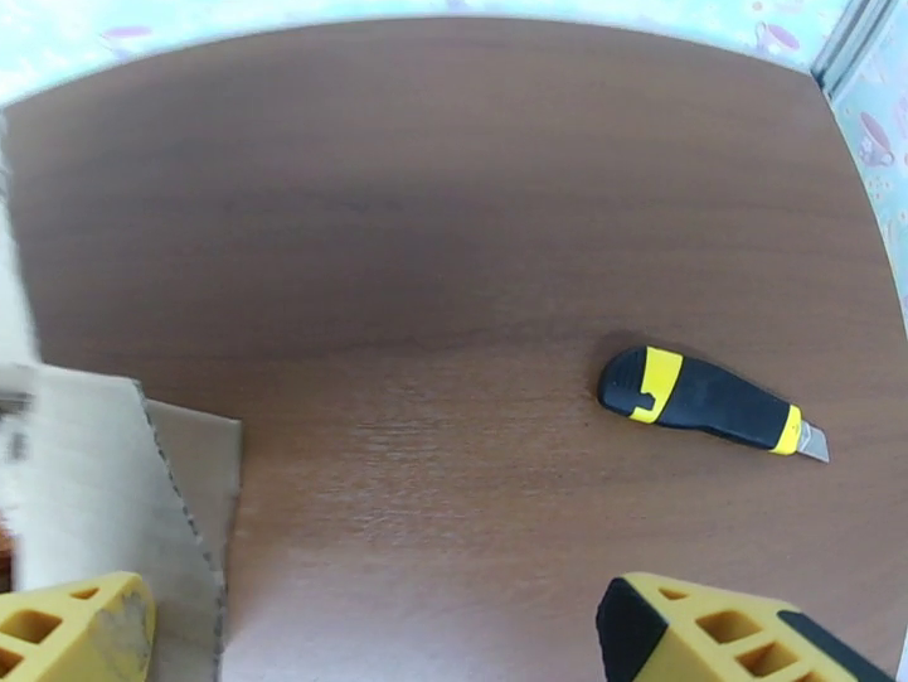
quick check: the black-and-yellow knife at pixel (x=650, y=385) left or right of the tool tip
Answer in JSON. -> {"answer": "right"}
